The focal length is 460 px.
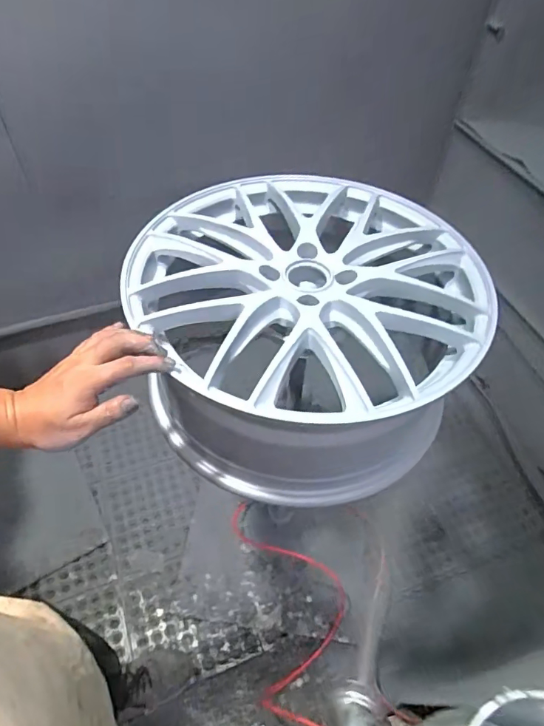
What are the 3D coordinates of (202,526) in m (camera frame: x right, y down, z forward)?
(-0.204, 0.476, 1.340)

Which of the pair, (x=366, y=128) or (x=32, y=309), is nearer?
(x=32, y=309)

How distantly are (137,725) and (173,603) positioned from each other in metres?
0.256

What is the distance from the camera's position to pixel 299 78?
1.527 metres

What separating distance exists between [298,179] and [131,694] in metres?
1.134

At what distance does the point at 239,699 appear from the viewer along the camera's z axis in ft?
3.592

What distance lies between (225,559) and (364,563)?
0.400 meters

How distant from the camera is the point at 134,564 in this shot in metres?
1.269

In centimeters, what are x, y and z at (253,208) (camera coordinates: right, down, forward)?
(-3.1, -25.1, 74.8)

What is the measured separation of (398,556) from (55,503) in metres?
1.011

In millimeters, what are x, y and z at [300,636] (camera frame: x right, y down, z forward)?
(72, 694, 1165)

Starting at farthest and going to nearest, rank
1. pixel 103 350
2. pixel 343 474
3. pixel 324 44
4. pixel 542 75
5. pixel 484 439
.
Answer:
1. pixel 484 439
2. pixel 324 44
3. pixel 542 75
4. pixel 343 474
5. pixel 103 350

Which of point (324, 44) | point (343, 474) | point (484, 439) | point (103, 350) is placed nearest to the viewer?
point (103, 350)

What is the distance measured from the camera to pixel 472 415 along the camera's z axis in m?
1.595

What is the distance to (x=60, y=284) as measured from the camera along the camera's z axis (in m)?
1.329

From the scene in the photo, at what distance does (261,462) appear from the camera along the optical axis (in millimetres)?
565

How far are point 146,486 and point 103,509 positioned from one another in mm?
138

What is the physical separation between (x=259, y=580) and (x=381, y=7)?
1611 millimetres

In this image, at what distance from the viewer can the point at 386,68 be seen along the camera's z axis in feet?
4.855

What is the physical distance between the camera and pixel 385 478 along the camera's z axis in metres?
0.612

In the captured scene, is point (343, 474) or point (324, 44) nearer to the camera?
point (343, 474)

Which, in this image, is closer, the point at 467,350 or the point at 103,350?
the point at 103,350

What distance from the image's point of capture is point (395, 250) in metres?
0.655
